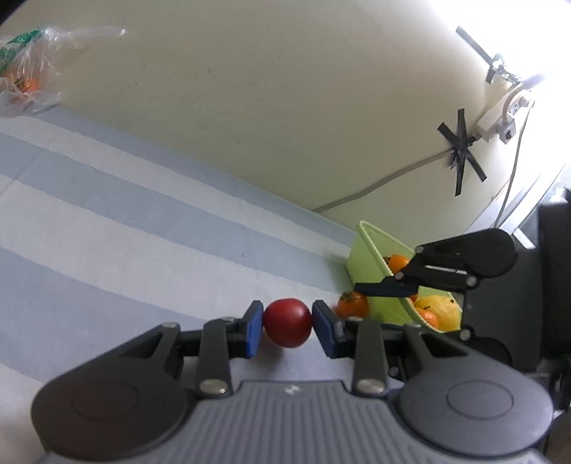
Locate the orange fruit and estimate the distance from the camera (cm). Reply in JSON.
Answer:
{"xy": [352, 304], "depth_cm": 20.4}

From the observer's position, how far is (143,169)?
0.228 metres

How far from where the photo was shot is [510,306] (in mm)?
115

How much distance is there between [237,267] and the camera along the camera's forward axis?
0.206 m

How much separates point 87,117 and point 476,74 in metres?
0.604

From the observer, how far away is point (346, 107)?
328mm

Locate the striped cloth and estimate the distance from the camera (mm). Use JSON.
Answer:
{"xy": [143, 257], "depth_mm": 155}

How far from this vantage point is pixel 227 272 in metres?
0.195

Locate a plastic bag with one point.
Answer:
(28, 82)

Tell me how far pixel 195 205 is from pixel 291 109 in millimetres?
184

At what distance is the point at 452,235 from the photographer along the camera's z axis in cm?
60.1

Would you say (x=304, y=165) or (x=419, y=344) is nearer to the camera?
(x=419, y=344)

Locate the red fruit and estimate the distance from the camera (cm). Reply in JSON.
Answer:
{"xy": [287, 323], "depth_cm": 13.8}

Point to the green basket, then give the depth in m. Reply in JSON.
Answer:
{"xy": [370, 250], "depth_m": 0.269}

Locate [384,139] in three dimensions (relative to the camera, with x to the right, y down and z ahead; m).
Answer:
(0.146, -0.167, 0.376)

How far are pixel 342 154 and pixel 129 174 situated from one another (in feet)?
0.963

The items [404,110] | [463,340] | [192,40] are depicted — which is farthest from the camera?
[404,110]

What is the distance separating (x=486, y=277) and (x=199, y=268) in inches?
7.73

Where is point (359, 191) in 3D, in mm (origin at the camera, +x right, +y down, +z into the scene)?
(117, -92, 436)

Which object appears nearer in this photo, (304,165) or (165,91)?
(165,91)

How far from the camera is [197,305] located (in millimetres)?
156

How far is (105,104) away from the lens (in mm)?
235
